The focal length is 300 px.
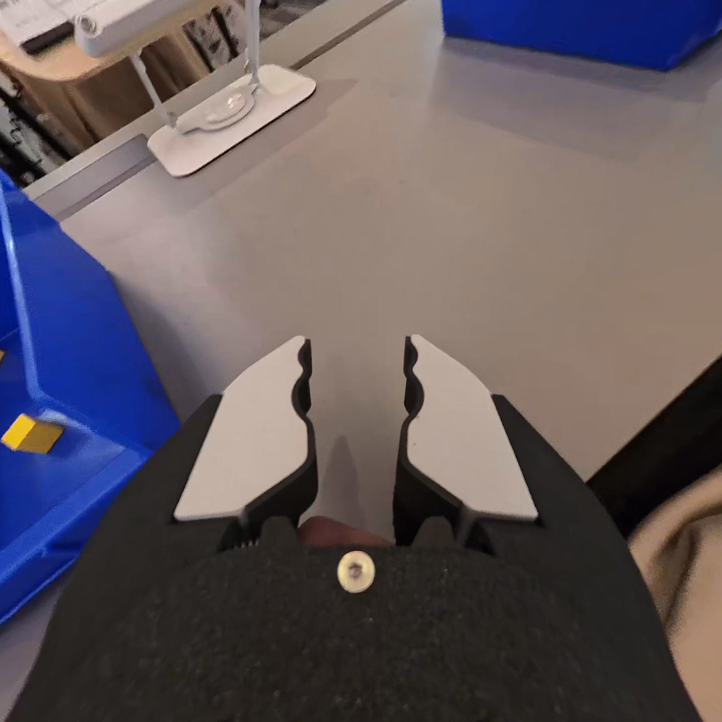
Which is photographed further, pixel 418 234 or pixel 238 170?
pixel 238 170

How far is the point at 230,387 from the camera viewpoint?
9.5cm

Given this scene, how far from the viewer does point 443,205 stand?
0.25 m

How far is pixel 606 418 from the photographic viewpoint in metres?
0.15

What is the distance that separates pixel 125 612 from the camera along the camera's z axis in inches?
1.88

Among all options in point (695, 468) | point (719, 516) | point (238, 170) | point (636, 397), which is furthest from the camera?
point (238, 170)

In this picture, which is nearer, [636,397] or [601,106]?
[636,397]

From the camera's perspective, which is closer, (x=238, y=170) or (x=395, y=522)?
(x=395, y=522)

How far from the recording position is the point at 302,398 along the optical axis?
10.0cm

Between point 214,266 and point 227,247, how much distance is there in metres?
0.02

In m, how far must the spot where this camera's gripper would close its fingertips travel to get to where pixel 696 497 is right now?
0.28

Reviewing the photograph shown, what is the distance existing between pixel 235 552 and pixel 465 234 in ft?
0.80

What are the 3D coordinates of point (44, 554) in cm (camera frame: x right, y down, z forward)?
(-14.8, 9.1, 14.2)

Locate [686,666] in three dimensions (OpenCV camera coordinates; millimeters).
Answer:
(179, 168, 166)

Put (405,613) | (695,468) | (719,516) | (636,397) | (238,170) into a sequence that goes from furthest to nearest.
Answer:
(238,170) → (695,468) → (719,516) → (636,397) → (405,613)

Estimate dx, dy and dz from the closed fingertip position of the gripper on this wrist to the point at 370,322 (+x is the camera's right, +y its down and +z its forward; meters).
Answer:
(0.008, -0.018, 0.072)

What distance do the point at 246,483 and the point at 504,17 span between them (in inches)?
19.47

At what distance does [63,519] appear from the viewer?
0.14 meters

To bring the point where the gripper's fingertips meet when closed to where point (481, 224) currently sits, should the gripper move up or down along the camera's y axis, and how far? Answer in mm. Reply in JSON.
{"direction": "up", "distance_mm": 95}

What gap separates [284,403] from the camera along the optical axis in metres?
0.09

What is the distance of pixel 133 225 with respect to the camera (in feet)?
1.16

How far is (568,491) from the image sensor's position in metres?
0.07

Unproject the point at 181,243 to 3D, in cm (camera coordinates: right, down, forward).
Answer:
(-18.5, -12.1, 31.3)

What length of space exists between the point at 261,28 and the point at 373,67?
3.79 m

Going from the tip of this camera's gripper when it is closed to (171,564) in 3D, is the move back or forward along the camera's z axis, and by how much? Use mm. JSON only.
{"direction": "back", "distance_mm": 90}

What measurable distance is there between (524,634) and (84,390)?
7.01 inches

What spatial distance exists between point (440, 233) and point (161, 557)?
0.25m
